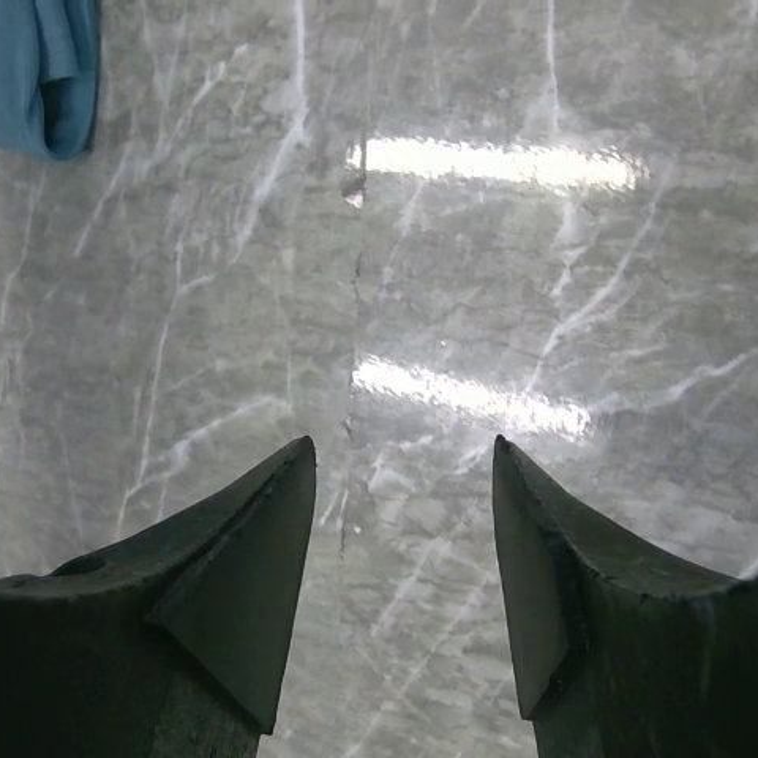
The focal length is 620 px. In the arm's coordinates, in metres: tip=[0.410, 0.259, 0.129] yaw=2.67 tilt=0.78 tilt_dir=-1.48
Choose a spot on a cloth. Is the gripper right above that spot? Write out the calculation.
Cloth: at (5, 70)
Spot straight below the gripper: (545, 363)
Offset right in the picture ~ -0.270 m
Offset up in the picture ~ 0.129 m
Picture right, in the arm's axes = (cos(yaw), sin(yaw)) = (cos(2.67), sin(2.67)) = (-0.891, 0.454)
Picture up, in the arm's axes = (-sin(yaw), cos(yaw)) = (-0.454, -0.891)
Move = offset right * picture right + offset up * picture up = -0.270 * (-0.891, 0.454) + 0.129 * (-0.454, -0.891) = (0.182, -0.238) m
Goal = tip + move = (0.410, 0.259) + (0.182, -0.238) = (0.592, 0.021) m
Length of the move = sqrt(0.182**2 + (-0.238)**2) = 0.300 m
Lined up (within 0.02 m)? 0.300 >= 0.02, so no
